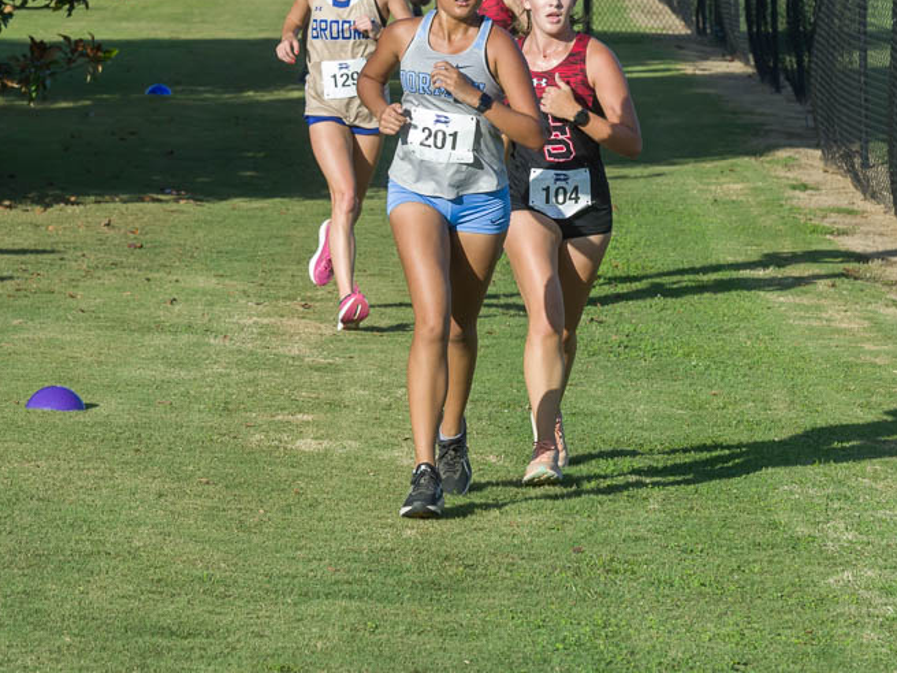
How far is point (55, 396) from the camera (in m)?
15.554
